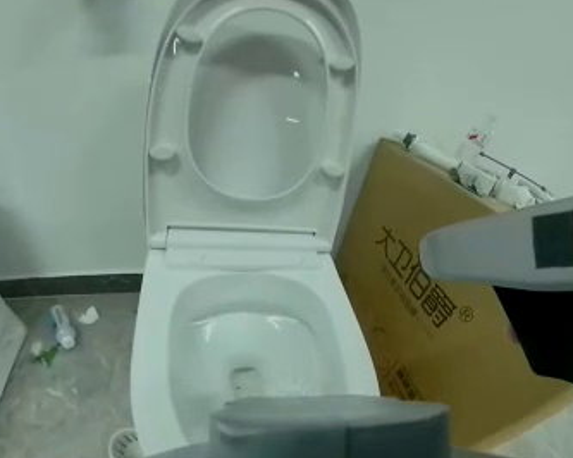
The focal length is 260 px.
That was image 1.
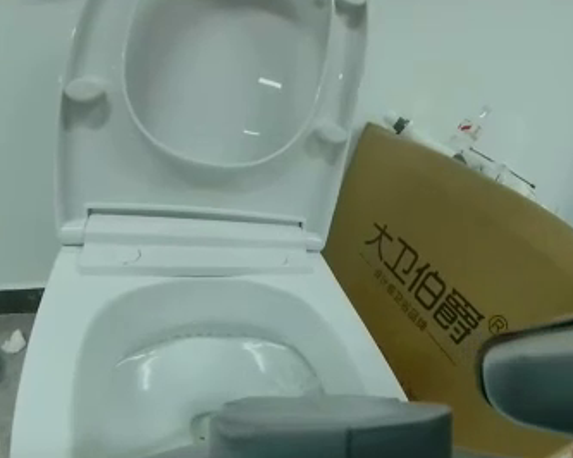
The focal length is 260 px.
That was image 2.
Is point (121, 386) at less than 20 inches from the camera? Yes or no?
yes
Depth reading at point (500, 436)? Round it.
10 inches
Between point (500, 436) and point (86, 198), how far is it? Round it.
28 inches
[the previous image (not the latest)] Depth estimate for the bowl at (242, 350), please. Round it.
21 inches
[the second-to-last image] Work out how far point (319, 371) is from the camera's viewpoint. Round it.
17 inches
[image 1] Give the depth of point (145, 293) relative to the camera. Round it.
15 inches
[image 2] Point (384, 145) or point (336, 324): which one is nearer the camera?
point (336, 324)
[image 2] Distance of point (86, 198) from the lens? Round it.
12 inches
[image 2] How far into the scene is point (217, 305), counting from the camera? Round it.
13 inches
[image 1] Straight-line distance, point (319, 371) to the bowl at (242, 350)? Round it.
8 inches
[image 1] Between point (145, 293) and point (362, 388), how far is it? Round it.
15 inches
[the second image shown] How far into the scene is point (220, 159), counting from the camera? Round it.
14 inches
